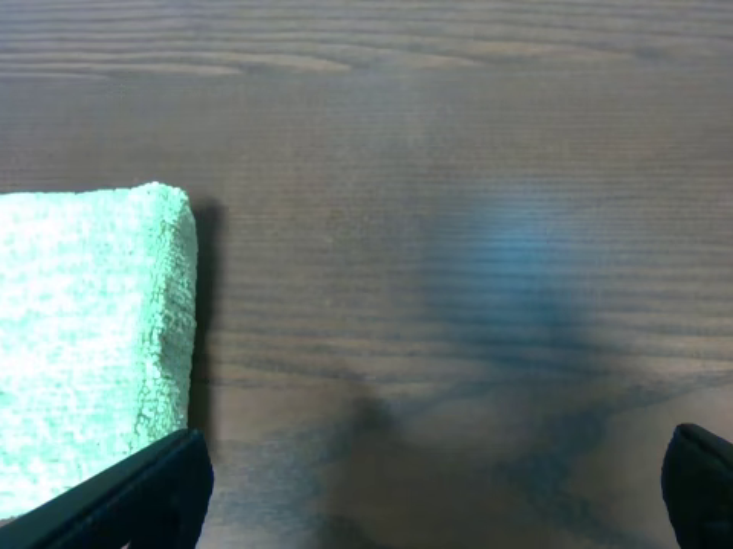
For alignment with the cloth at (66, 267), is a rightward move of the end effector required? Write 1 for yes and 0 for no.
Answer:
0
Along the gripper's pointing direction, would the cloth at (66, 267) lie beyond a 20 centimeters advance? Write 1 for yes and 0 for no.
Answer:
0
